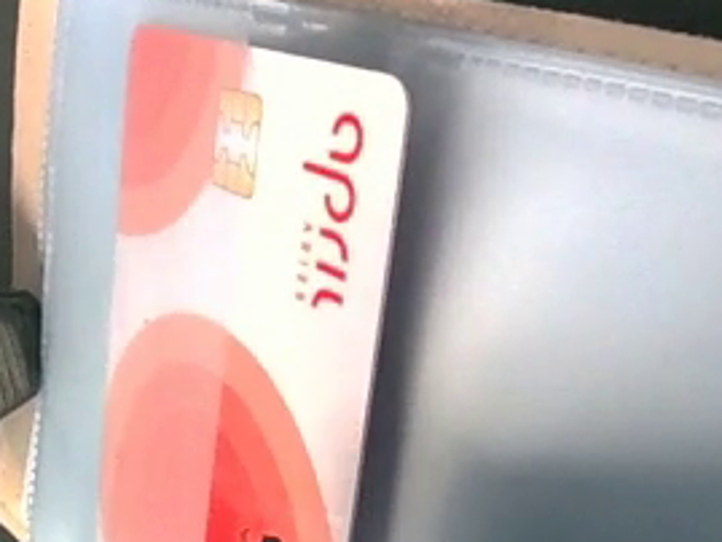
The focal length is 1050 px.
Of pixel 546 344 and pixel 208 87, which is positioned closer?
pixel 546 344

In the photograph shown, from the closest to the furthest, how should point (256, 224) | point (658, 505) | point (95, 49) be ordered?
point (658, 505), point (256, 224), point (95, 49)

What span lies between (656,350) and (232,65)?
56 millimetres

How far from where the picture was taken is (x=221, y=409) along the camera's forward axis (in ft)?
0.39

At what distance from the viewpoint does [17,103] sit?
0.17m

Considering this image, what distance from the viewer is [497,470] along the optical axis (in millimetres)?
97

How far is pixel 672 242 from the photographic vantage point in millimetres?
83

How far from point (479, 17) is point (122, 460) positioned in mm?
74

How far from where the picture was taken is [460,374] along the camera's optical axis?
9.9 centimetres

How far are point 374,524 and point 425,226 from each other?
0.03 m

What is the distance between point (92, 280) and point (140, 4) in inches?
1.51

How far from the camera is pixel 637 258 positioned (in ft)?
0.28

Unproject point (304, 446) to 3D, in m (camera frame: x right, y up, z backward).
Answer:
(-0.006, -0.018, -0.109)

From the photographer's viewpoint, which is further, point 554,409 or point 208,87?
point 208,87

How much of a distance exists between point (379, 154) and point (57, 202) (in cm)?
7.1

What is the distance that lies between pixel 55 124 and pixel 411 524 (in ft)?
0.27

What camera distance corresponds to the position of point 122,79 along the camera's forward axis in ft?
0.44

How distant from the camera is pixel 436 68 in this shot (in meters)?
0.10

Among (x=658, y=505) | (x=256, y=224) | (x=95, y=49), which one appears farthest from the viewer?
(x=95, y=49)

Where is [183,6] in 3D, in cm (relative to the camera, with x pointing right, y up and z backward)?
(-2.1, 3.2, -12.4)

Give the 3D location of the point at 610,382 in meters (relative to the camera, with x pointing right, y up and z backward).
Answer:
(0.020, -0.009, -0.088)

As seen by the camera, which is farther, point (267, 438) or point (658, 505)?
point (267, 438)

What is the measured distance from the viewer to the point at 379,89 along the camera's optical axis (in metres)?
0.10
